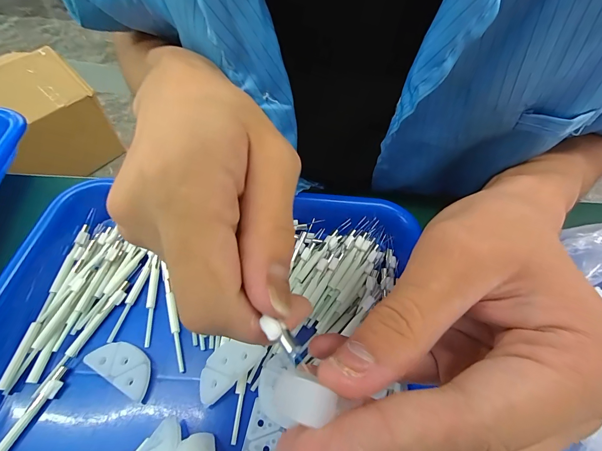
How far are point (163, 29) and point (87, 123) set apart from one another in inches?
39.64

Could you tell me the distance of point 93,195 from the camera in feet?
0.707

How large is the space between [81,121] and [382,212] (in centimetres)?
113.0

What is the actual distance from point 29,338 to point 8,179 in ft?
0.446

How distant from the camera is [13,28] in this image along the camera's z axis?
1.633 metres

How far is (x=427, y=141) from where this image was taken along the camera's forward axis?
203 mm

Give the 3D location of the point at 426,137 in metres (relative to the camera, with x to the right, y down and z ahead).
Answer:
(0.083, -0.058, 0.201)

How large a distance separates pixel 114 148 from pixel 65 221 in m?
1.098

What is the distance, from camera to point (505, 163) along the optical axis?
0.670ft

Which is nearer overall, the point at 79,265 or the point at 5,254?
the point at 79,265

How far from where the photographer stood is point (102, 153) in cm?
107.6

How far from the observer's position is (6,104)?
2.780 feet

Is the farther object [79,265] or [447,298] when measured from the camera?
[79,265]

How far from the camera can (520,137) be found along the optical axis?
0.607ft

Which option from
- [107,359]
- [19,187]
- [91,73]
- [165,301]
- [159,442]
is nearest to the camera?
[159,442]

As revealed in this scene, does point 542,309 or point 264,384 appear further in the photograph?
point 264,384

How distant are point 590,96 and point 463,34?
81mm

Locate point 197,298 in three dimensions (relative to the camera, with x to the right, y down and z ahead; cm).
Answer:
(-3.1, 2.2, 9.3)

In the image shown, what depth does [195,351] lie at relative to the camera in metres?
0.177

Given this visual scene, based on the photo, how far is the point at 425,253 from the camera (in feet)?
0.341

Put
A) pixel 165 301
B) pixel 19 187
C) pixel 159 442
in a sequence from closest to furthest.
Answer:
pixel 159 442, pixel 165 301, pixel 19 187

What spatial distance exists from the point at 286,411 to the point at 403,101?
0.534 ft

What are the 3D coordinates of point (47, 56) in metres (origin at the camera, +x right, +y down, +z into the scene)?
(-0.774, -0.517, 0.936)
